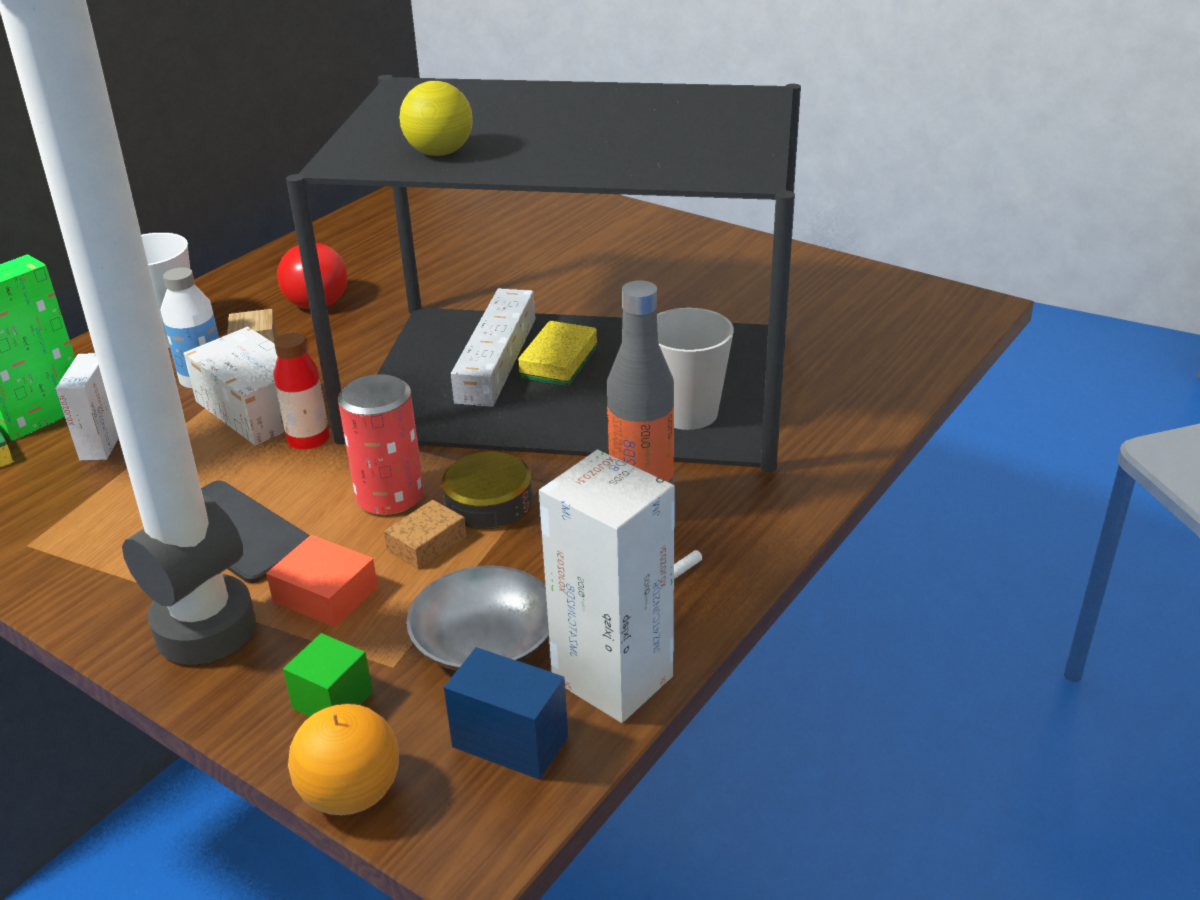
Depth reading at the can located at (381, 444)? Report lengths in m. Roughly is fine. Answer in a sentence.
Answer: It's 1.1m away.
At what distance from the camera does the box located at (609, 581) appear? Report lengths in m. Roughly is fine. Tell me briefly.
Answer: 0.9m.
Let me know the depth of point (9, 341). Report lengths in m. Roughly is fine. Tell me briefly.
Answer: Approximately 1.3m.
depth from camera for point (941, 323)
Report lengths in m. Roughly is fine. Tell me briefly.
Answer: Maybe 1.4m.
Tell which is farther away: point (442, 407) or point (485, 806). Tell me briefly.
Answer: Point (442, 407).
